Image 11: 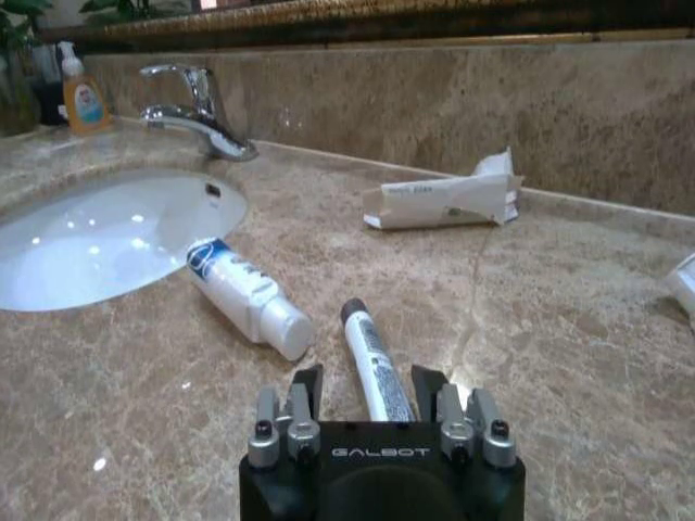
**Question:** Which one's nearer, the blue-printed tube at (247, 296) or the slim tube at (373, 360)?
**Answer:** The slim tube.

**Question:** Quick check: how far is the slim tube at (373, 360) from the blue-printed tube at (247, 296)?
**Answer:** 10.4 cm.

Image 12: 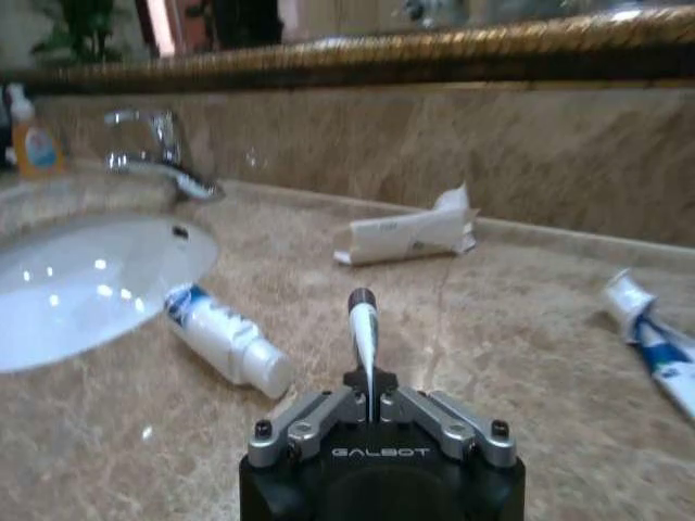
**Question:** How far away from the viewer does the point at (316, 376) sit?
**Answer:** 28.3 cm.

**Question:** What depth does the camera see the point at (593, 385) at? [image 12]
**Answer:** 24.9 cm.

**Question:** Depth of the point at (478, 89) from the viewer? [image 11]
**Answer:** 41.0 cm.

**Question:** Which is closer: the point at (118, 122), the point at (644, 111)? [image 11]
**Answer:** The point at (644, 111).

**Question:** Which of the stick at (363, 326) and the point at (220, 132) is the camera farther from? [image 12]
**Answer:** The point at (220, 132).

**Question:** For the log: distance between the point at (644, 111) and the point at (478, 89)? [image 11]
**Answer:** 15.8 cm.

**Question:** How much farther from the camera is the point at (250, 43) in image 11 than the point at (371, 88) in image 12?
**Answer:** 13.0 cm.

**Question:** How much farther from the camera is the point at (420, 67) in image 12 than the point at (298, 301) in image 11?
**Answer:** 13.2 cm.

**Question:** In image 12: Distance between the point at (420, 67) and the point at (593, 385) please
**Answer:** 32.6 cm.

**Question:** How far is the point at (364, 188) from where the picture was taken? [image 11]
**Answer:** 45.7 cm.

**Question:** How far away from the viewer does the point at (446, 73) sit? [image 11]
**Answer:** 42.6 cm.

